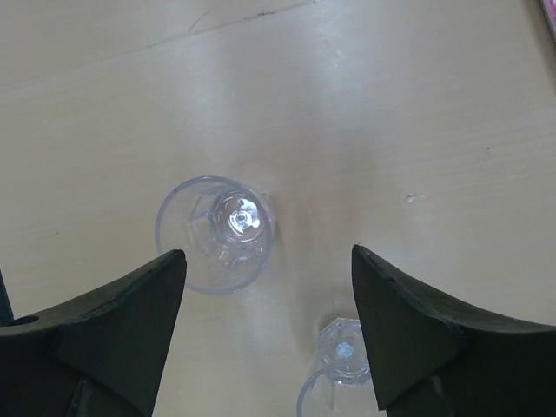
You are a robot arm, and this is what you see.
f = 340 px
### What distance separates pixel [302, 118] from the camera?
23.4 centimeters.

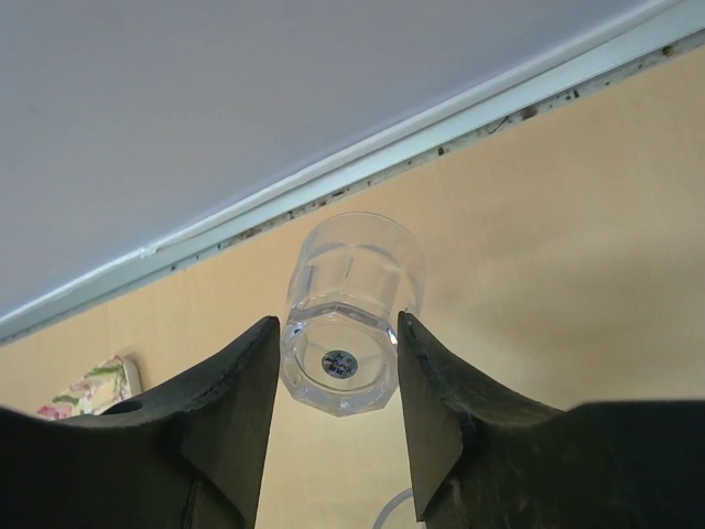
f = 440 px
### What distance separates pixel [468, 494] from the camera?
6.3 centimeters.

